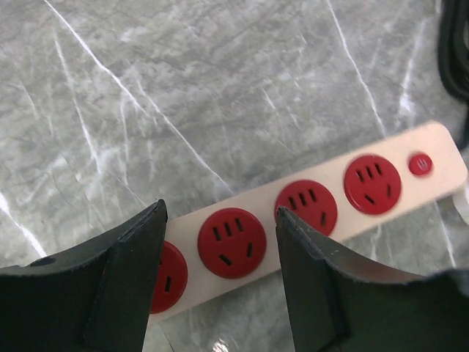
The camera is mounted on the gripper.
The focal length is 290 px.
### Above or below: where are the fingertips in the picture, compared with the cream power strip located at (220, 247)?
In the picture, the fingertips are above the cream power strip located at (220, 247).

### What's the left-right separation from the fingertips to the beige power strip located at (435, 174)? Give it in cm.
13.1 centimeters to the right.

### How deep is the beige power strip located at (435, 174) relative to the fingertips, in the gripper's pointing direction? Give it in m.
0.034 meters more.

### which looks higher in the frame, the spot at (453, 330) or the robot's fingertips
In the frame, the robot's fingertips appear higher than the spot at (453, 330).

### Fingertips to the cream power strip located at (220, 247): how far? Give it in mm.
The cream power strip located at (220, 247) is 19 millimeters away.

